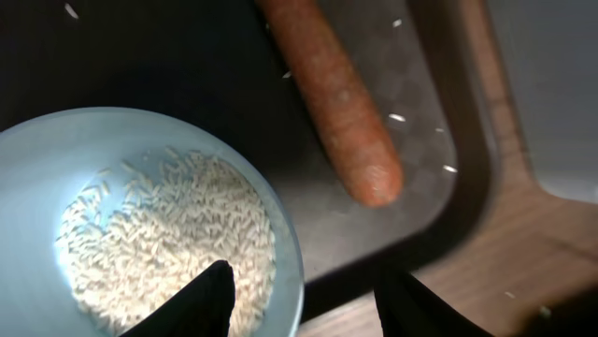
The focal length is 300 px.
Which of these two is farther away from the gripper's fingertips: the bowl at <42, 164> or the carrot?
the bowl
Name the object, the brown tray at <140, 56> or the rice, that is farther from the gripper's fingertips.
the brown tray
